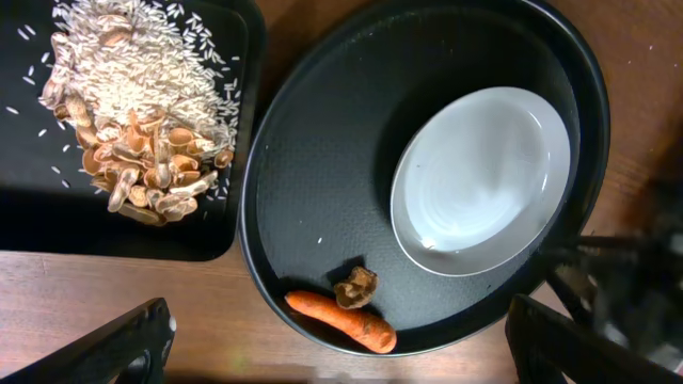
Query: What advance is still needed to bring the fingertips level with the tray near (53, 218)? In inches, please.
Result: Approximately 5.7 inches
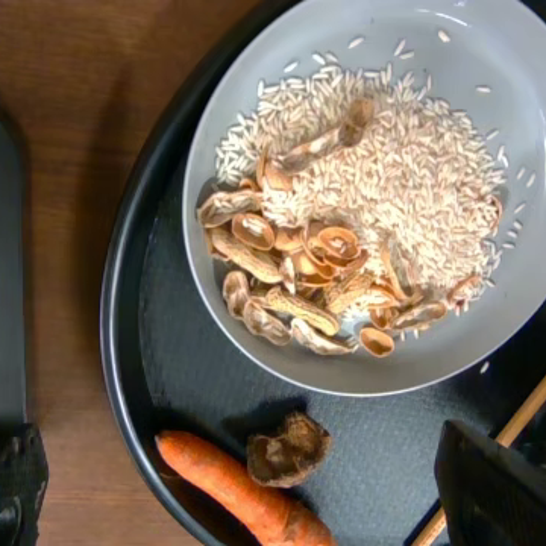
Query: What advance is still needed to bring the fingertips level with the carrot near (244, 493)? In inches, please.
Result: Approximately 4.0 inches
